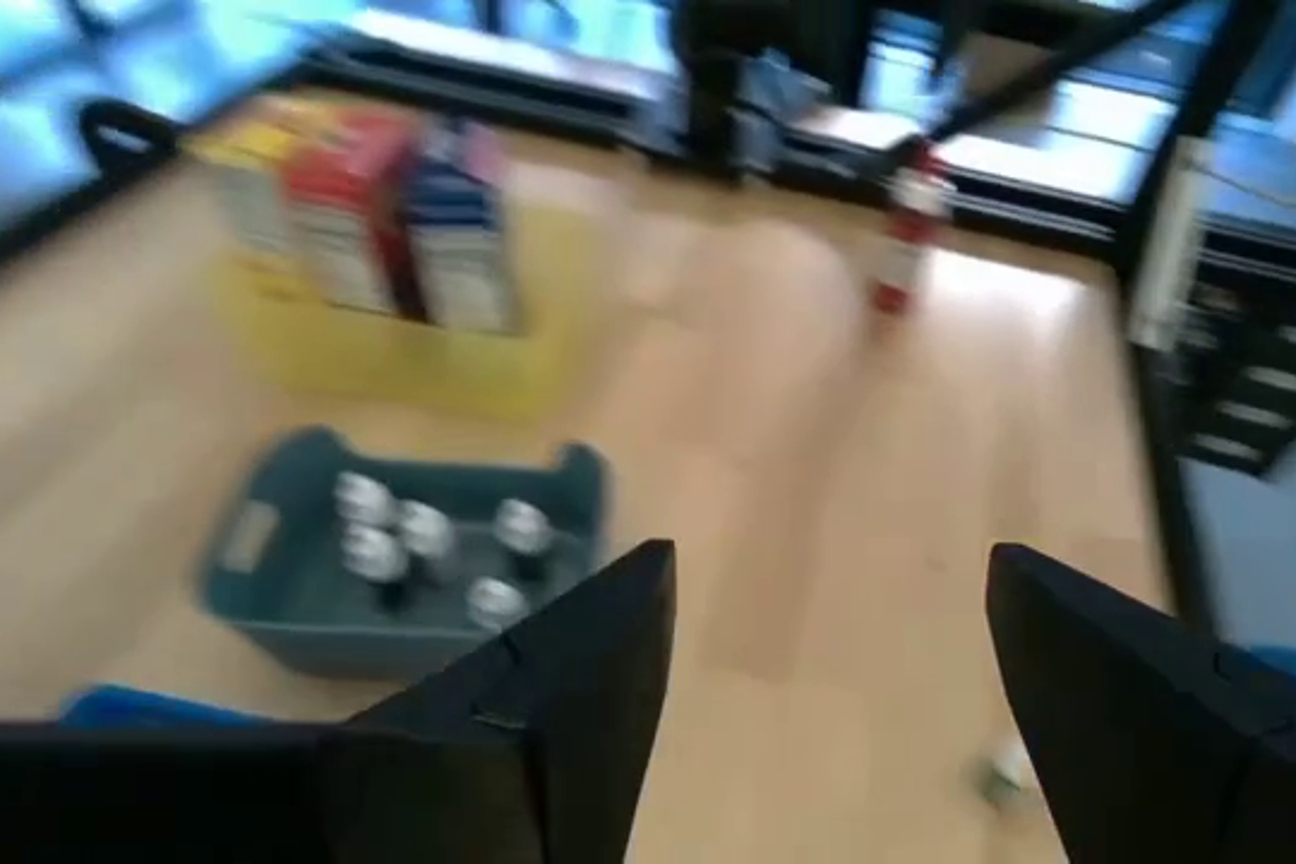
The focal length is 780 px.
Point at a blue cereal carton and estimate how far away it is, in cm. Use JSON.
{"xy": [454, 205], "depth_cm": 38.3}
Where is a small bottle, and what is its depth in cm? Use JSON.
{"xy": [524, 531], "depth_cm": 34.8}
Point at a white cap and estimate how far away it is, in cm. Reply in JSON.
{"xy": [370, 548], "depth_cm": 33.1}
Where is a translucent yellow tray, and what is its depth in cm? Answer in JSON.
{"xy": [322, 346], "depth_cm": 41.5}
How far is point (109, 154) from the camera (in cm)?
55.6
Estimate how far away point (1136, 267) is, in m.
0.609
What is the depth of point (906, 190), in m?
0.502
